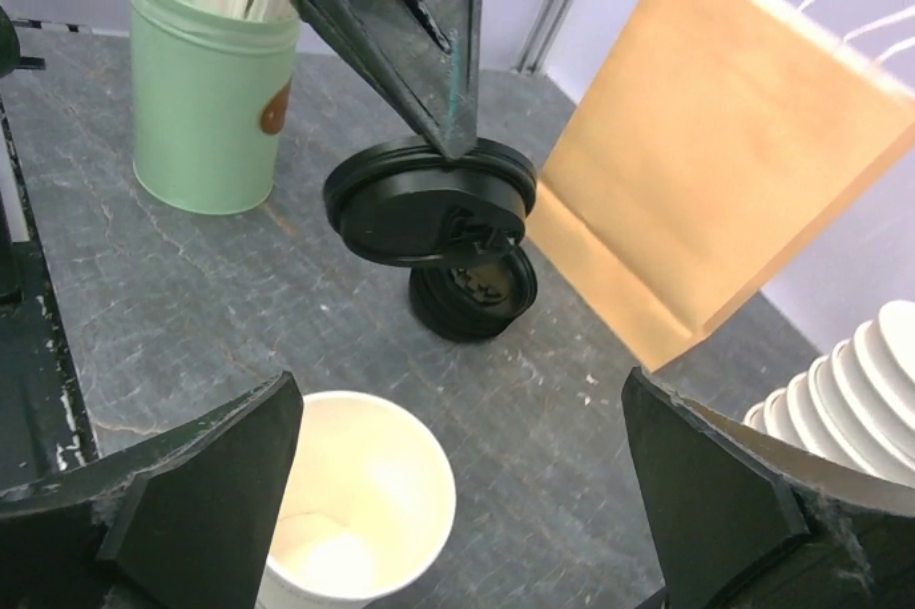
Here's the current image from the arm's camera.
To be in line with the brown paper bag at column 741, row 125, the fingertips should slide 202 millimeters right.
The gap between the jaw tips and the lid at column 432, row 212 is about 95 millimeters.
The gripper's remaining advance to be level with the brown paper bag is 293 millimeters.
